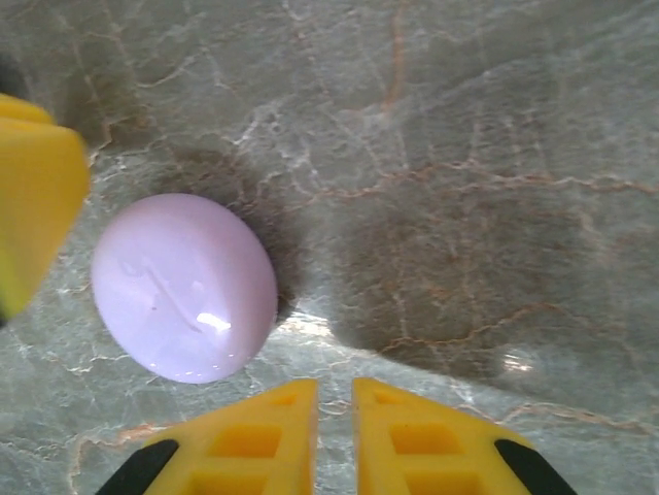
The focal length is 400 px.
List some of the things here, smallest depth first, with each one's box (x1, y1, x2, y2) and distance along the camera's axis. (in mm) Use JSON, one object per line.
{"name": "yellow plastic object", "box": [0, 94, 90, 322], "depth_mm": 80}
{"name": "purple round object", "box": [92, 194, 277, 384], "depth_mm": 91}

